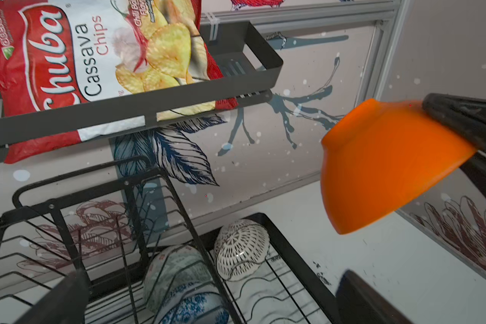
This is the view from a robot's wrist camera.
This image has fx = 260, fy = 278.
Left/right direction to push the orange bowl @ (x=391, y=151) to the dish rack @ (x=74, y=246): left.
best vertical move in the frame to get closer to the orange bowl @ (x=391, y=151): up
the depth move for the orange bowl @ (x=391, y=151) to reach the dish rack @ (x=74, y=246), relative to the camera, is farther
Looking at the image, the orange bowl @ (x=391, y=151) is positioned relative to the dish rack @ (x=74, y=246) in this vertical direction: up.
